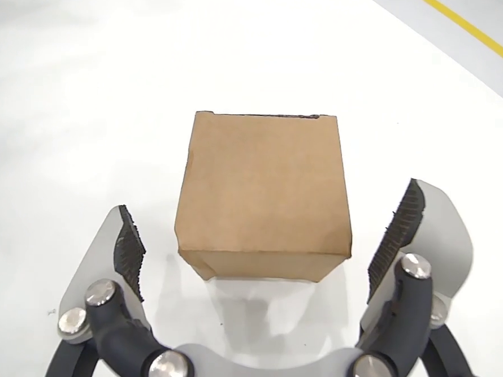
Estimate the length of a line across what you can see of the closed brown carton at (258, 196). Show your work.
Physical size ≈ 8.0 cm
Edge pixels: (180, 195), (347, 198)
Size in pixels = √((347 − 180)² + (198 − 195)²) = 167 px
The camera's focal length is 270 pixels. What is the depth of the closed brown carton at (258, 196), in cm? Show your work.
Depth = focal length × physical size ÷ size in pixels = 270 × 8.0 ÷ 167 = 12.9 cm
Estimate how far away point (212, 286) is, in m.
0.189
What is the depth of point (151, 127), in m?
0.259
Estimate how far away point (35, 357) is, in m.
0.165
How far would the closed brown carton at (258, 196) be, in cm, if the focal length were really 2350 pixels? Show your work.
Depth = focal length × physical size ÷ size in pixels = 2350 × 8.0 ÷ 167 = 112.6 cm
